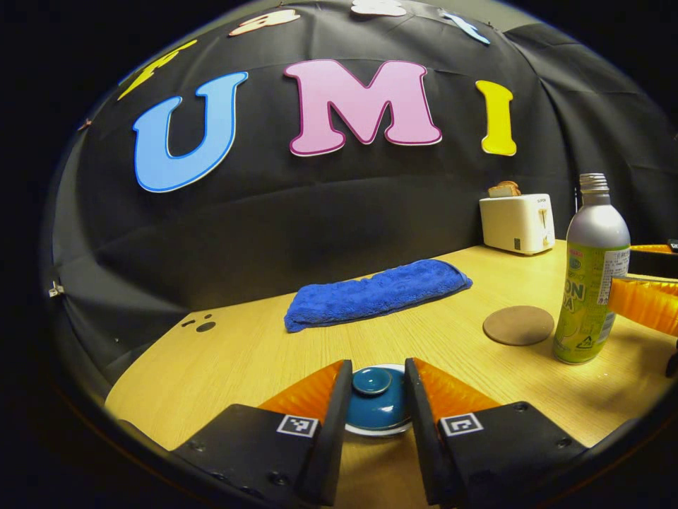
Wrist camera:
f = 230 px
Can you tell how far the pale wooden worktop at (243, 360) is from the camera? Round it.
27 centimeters
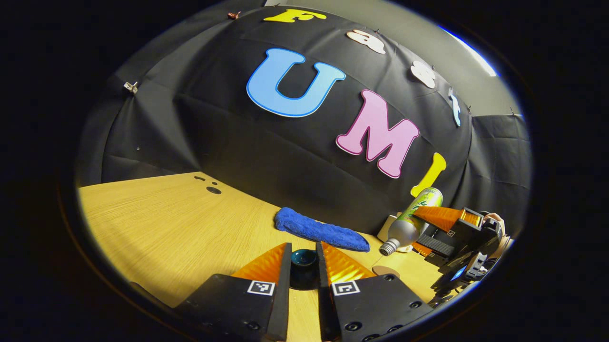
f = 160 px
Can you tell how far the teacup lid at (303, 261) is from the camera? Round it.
11 centimeters
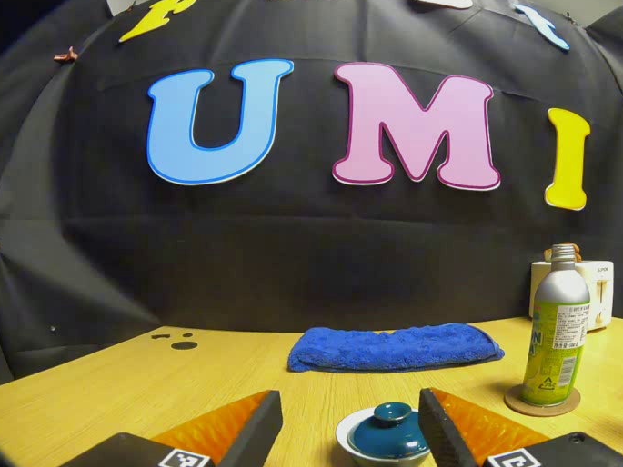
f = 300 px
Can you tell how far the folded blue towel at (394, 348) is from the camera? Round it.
38 centimeters
